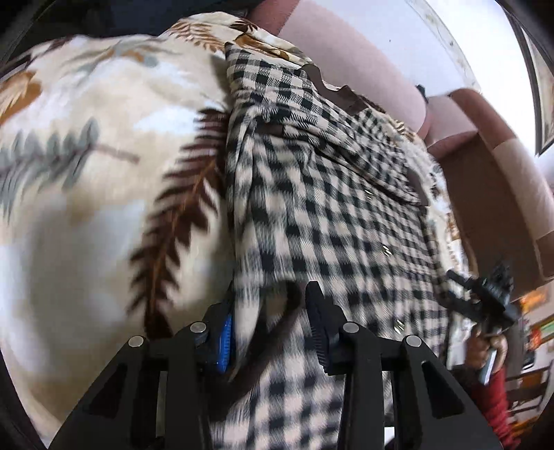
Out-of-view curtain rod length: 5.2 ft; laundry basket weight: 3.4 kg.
- Of the surface at [92, 249] and the pink sofa near [350, 65], which lies nearer to the camera? Reply in plain English.
- Closer: the surface at [92, 249]
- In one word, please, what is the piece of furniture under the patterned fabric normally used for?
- Sitting
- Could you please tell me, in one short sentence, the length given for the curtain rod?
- The curtain rod's length is given as 5.2 ft.
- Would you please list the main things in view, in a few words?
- Shirt, leaf-print fabric, sofa, gripper fingers, hand
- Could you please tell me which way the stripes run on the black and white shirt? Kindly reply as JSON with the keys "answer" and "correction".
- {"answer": null, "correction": "The black and white shirt is checked, not striped."}
